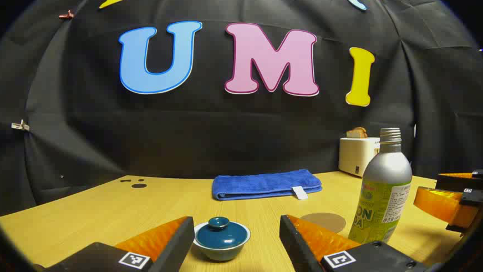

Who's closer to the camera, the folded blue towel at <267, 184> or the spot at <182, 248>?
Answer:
spot at <182, 248>
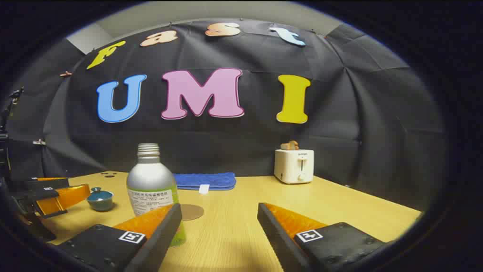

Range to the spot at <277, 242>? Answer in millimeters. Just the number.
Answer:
77
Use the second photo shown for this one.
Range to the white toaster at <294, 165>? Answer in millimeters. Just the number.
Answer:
511
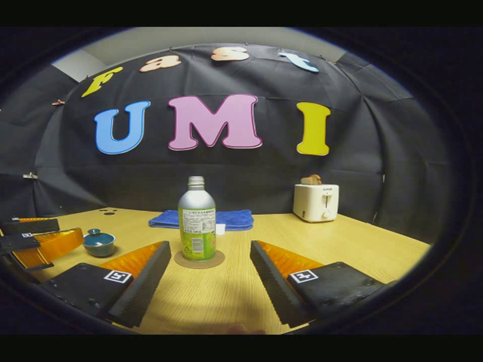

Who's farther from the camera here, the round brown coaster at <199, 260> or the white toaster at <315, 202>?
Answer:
white toaster
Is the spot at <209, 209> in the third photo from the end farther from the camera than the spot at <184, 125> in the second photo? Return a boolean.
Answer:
false
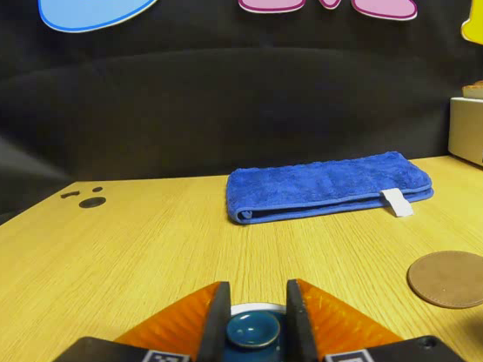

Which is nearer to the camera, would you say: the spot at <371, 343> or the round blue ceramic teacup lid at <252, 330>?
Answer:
spot at <371, 343>
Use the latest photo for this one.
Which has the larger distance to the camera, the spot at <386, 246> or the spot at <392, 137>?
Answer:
spot at <392, 137>
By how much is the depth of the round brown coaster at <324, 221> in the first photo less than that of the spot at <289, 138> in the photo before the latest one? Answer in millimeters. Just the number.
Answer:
338
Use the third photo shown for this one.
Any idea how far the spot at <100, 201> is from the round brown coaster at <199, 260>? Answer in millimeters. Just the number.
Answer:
622
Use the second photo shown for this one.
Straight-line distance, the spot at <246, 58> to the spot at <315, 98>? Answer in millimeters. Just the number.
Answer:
400
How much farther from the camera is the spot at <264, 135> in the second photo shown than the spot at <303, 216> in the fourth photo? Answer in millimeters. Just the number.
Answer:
300
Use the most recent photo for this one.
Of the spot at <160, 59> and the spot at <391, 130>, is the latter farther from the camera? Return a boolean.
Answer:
true
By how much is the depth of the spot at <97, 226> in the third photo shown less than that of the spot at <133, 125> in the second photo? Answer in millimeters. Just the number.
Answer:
242
